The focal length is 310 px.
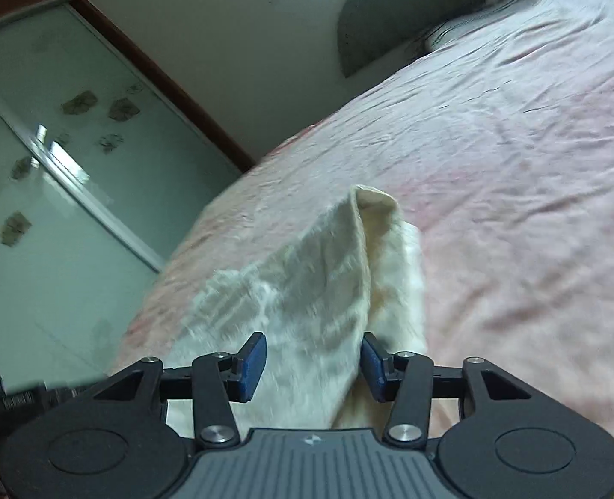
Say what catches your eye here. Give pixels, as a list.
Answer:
- pants (315, 286)
- frosted glass wardrobe door (37, 191)

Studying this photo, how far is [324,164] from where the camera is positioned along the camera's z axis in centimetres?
52.7

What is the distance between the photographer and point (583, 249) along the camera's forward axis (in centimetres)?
13.1

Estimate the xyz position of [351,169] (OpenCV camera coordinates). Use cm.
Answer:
(6.1, -11.3, 43.8)

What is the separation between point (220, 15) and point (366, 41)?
2.272 feet

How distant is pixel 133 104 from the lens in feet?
4.358

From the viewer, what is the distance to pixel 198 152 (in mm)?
1521

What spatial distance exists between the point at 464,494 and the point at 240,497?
0.121 feet

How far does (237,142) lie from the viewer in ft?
5.432

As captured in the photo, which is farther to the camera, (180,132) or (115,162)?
(180,132)

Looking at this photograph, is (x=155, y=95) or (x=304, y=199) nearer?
(x=304, y=199)

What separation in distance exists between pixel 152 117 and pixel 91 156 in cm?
43.4

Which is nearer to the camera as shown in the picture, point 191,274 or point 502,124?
point 502,124

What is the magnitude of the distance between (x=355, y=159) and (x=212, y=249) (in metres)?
0.356

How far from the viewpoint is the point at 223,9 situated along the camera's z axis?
1149 millimetres

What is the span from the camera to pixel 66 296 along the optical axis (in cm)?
81.8

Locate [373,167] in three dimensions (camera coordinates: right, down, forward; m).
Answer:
(0.085, -0.107, 0.397)

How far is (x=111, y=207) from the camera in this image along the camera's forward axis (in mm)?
1066
